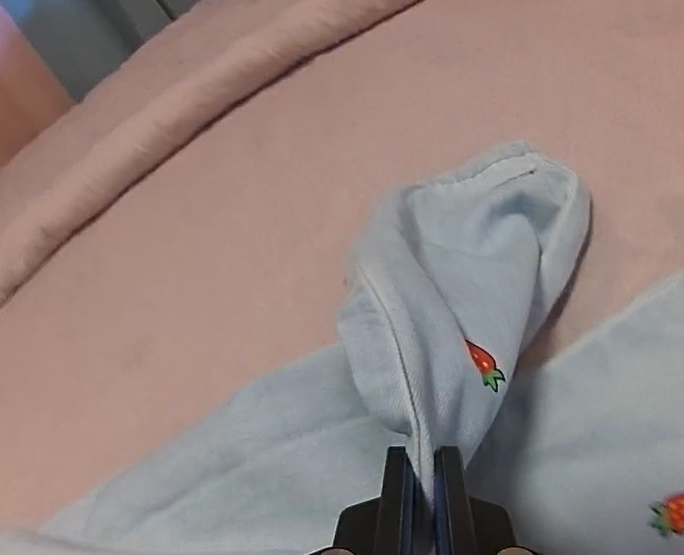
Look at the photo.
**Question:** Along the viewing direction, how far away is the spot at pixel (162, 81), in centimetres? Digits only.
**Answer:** 74.0

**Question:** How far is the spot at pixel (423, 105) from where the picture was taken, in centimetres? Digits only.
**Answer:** 37.1

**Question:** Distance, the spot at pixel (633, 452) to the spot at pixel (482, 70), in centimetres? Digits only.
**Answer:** 31.6

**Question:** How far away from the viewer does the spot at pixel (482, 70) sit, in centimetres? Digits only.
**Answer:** 36.8

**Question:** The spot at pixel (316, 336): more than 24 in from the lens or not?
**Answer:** no

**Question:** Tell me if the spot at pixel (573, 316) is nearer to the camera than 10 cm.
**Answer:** no

